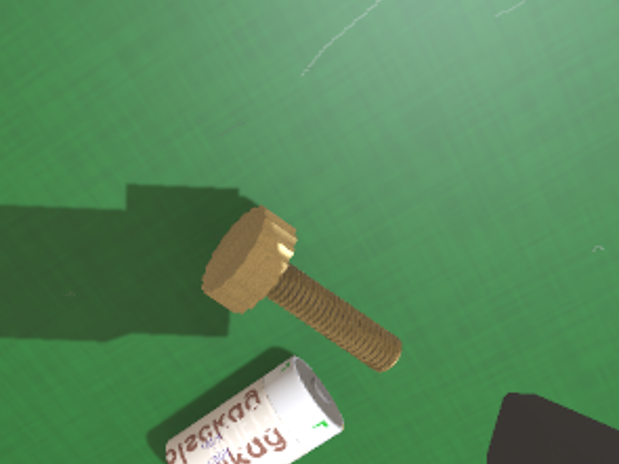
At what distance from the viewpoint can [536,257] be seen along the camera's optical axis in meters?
0.23

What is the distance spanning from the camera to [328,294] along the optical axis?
21.0cm

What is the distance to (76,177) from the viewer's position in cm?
20.1

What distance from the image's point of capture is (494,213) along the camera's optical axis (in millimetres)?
227

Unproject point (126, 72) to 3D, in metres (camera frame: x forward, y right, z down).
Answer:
(0.193, -0.049, -0.043)

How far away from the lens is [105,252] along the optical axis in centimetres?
21.1

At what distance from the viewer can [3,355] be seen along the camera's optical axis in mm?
217

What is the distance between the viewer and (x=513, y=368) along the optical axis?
24.9 centimetres

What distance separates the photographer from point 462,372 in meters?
0.25
